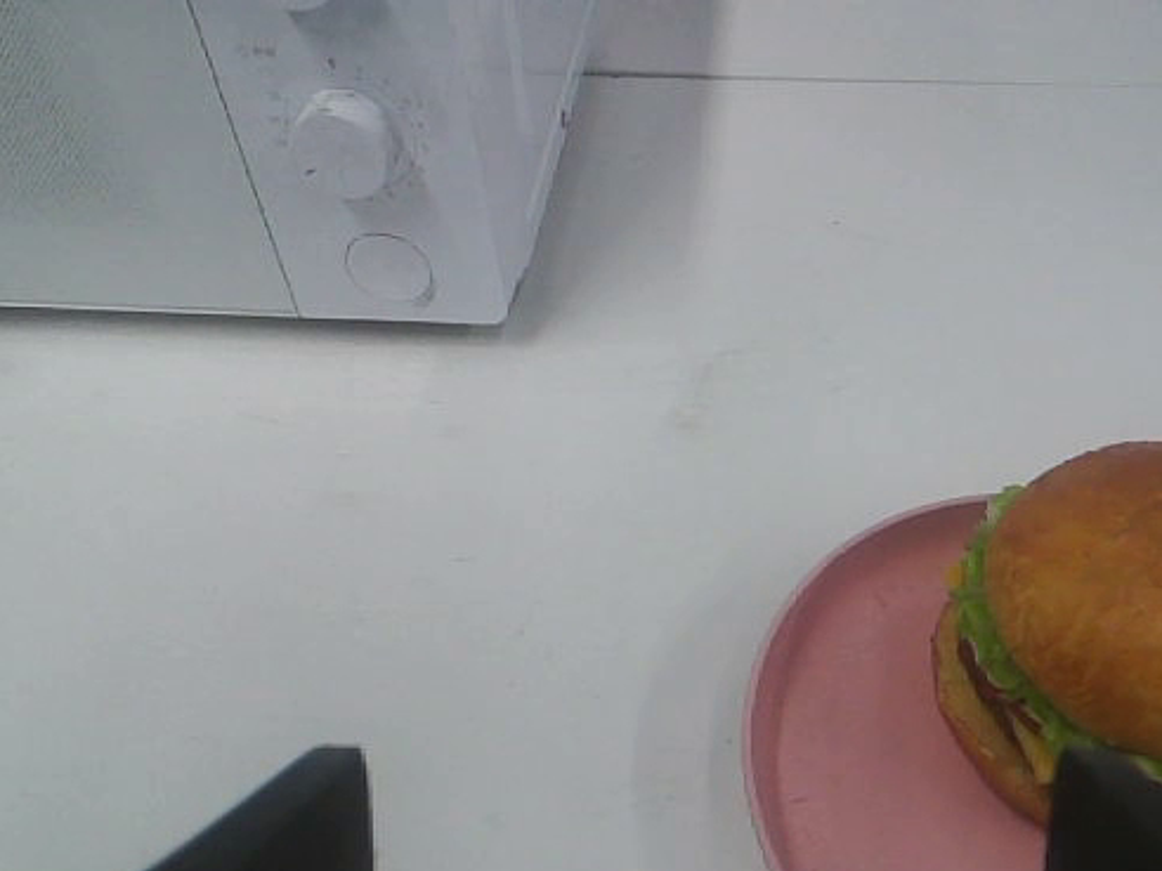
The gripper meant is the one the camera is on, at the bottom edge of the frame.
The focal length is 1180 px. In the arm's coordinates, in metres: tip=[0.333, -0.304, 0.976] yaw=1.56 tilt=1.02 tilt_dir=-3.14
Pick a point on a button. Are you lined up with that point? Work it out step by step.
Button: pixel (386, 265)
Going straight down, the gripper lands: below the picture
Error right in the picture ≈ -0.135 m
Error up in the picture ≈ 0.341 m
Picture right, in the arm's axes = (cos(yaw), sin(yaw)) = (cos(1.56), sin(1.56)) = (0.011, 1.000)
Picture up, in the arm's axes = (-sin(yaw), cos(yaw)) = (-1.000, 0.011)
Move = error right × picture right + error up × picture up = -0.135 × (0.011, 1.000) + 0.341 × (-1.000, 0.011) = (-0.342, -0.131) m
Target = tip + move = (0.333, -0.304) + (-0.342, -0.131) = (-0.009, -0.435) m
Length of the move = √((-0.342)² + (-0.131)²) = 0.366 m
Lined up (within 0.02 m)? 0.366 ≥ 0.02, so no
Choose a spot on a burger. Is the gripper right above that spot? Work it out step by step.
Burger: pixel (1151, 603)
Going straight down, the gripper lands: below the picture
Error right in the picture ≈ 0.115 m
Error up in the picture ≈ 0.121 m
Picture right, in the arm's axes = (cos(yaw), sin(yaw)) = (cos(1.56), sin(1.56)) = (0.011, 1.000)
Picture up, in the arm's axes = (-sin(yaw), cos(yaw)) = (-1.000, 0.011)
Move = error right × picture right + error up × picture up = 0.115 × (0.011, 1.000) + 0.121 × (-1.000, 0.011) = (-0.120, 0.116) m
Target = tip + move = (0.333, -0.304) + (-0.120, 0.116) = (0.213, -0.188) m
Length of the move = √((-0.120)² + 0.116²) = 0.167 m
Lined up (within 0.02 m)? 0.167 ≥ 0.02, so no
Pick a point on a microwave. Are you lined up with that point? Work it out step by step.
Microwave: pixel (296, 159)
Going straight down, the gripper lands: below the picture
Error right in the picture ≈ -0.153 m
Error up in the picture ≈ 0.329 m
Picture right, in the arm's axes = (cos(yaw), sin(yaw)) = (cos(1.56), sin(1.56)) = (0.011, 1.000)
Picture up, in the arm's axes = (-sin(yaw), cos(yaw)) = (-1.000, 0.011)
Move = error right × picture right + error up × picture up = -0.153 × (0.011, 1.000) + 0.329 × (-1.000, 0.011) = (-0.331, -0.149) m
Target = tip + move = (0.333, -0.304) + (-0.331, -0.149) = (0.002, -0.453) m
Length of the move = √((-0.331)² + (-0.149)²) = 0.363 m
Lined up (within 0.02 m)? 0.363 ≥ 0.02, so no
